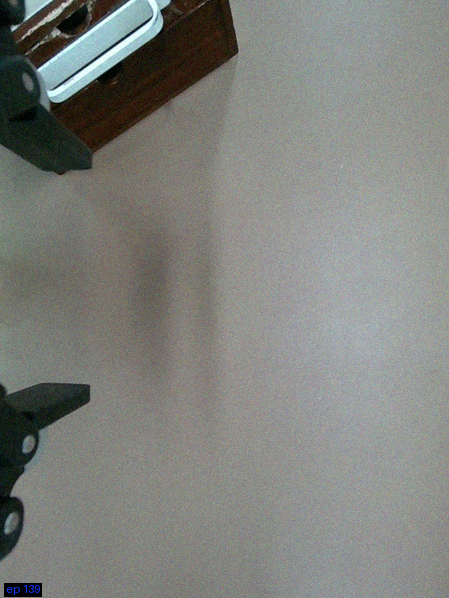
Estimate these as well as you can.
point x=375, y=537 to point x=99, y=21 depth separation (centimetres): 8.1
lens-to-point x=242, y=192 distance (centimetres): 54.9
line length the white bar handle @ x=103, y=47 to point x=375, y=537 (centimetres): 72.3
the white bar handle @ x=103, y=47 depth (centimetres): 43.1
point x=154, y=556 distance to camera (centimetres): 57.1
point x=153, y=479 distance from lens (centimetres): 57.4
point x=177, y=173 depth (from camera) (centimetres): 57.6
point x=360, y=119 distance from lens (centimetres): 51.0
